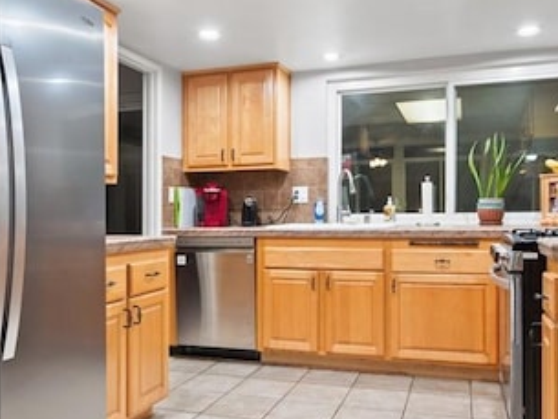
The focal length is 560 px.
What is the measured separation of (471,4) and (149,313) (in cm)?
236

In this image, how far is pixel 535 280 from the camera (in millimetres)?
1984

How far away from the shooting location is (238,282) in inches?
145

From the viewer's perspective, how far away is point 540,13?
10.7 feet

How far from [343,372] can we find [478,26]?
2.27m

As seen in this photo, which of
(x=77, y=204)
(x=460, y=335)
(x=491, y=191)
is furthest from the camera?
(x=491, y=191)

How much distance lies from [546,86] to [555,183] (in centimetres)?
109

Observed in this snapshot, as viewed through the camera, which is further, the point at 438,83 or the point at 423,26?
the point at 438,83

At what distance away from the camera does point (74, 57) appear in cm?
176

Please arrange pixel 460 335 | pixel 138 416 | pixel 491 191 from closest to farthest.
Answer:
pixel 138 416 < pixel 460 335 < pixel 491 191

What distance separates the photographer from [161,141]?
420 centimetres

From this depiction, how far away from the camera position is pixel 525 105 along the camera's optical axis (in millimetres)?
3965

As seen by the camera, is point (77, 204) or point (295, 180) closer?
point (77, 204)

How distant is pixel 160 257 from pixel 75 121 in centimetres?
100

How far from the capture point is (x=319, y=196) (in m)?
4.36

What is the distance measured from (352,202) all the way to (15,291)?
10.4ft

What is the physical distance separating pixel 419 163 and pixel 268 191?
3.88ft

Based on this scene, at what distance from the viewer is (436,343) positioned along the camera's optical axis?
3.24 metres

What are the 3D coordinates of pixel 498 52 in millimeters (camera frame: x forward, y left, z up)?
(3954, -1515, 1070)

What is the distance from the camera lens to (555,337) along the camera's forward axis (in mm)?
1656

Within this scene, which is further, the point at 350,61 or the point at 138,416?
the point at 350,61

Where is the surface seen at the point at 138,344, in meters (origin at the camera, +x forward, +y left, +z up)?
(2.40, 0.61, -0.59)

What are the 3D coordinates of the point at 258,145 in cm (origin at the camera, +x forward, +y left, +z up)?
(424, 15, 46)
